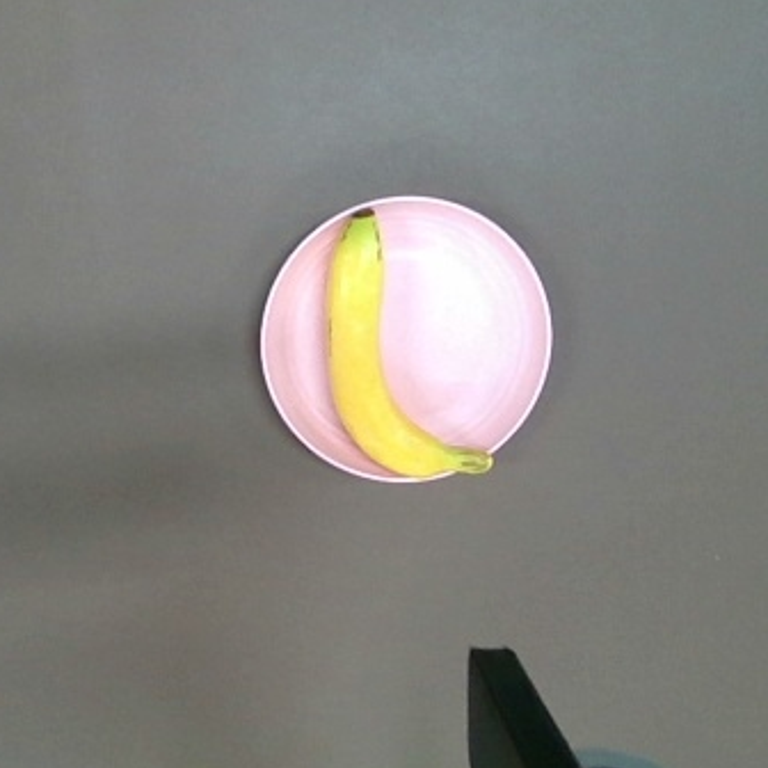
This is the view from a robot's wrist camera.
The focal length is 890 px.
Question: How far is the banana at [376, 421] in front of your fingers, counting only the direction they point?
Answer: Along the tool axis, the banana at [376, 421] sits beyond the tool tip by 17 in.

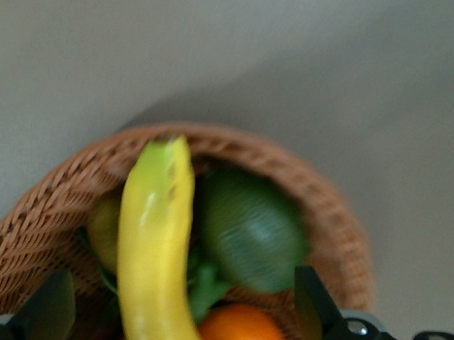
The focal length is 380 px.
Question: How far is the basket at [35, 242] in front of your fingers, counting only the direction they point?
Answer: Along the tool axis, the basket at [35, 242] sits beyond the tool tip by 3 in.

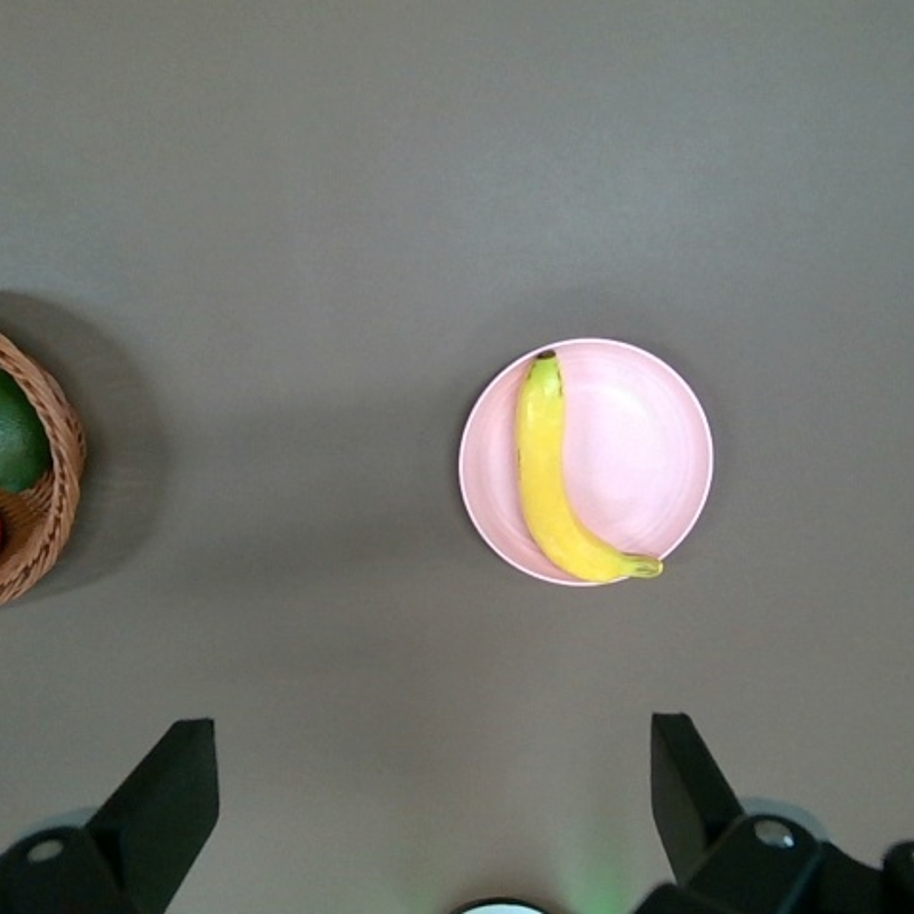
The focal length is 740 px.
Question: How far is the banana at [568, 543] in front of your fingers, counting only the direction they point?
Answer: Along the tool axis, the banana at [568, 543] sits beyond the tool tip by 16 in.

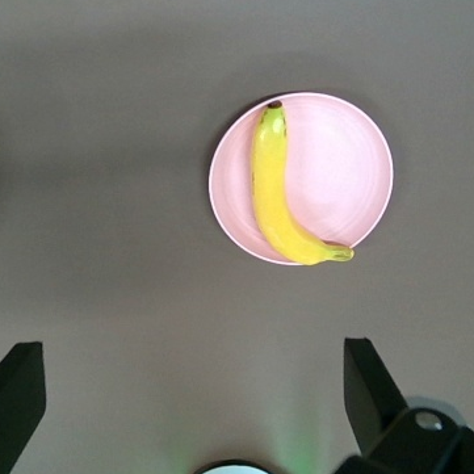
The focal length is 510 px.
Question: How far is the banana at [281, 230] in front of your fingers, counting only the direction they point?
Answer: Along the tool axis, the banana at [281, 230] sits beyond the tool tip by 15 in.

